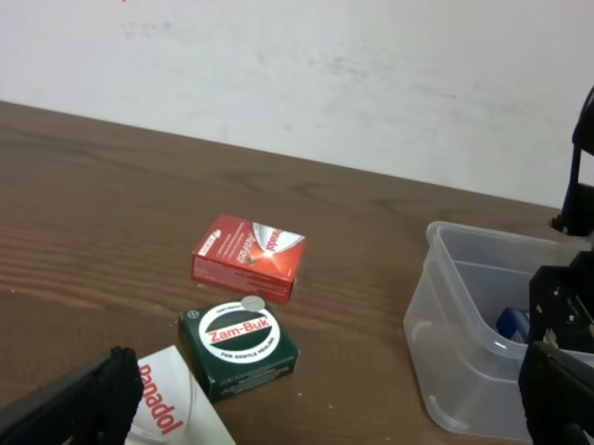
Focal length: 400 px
**So is the spot at [265, 63] further from the camera than 1.2 m, would you say? Answer yes or no.**
no

**How far back from the lens is the spot at [253, 401]?**
0.267 m

**What's the z-distance of the spot at [349, 352] from the camera?**
0.316 m

